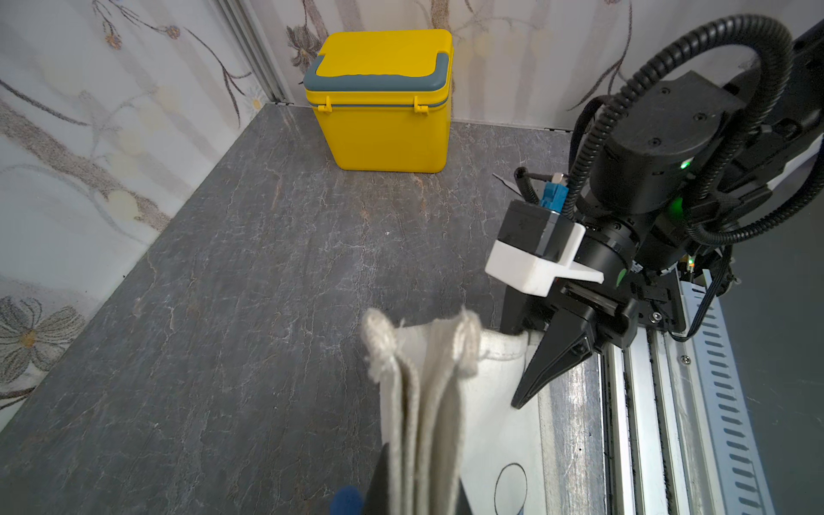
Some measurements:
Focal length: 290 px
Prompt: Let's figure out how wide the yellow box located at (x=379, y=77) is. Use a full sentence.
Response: The yellow box located at (x=379, y=77) is roughly 20 cm across.

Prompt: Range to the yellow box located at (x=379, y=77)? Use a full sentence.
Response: The yellow box located at (x=379, y=77) sits 37 cm from the camera.

